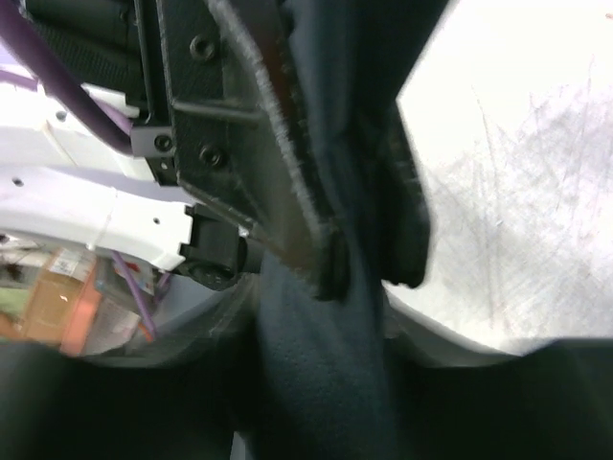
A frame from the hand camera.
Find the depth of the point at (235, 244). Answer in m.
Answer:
0.439m
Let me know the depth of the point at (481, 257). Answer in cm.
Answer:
30.3cm
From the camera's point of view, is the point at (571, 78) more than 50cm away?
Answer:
nope
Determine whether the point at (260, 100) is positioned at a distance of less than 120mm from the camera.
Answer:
yep
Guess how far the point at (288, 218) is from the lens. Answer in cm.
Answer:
6.3cm
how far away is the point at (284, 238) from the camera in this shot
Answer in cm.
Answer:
6.5cm
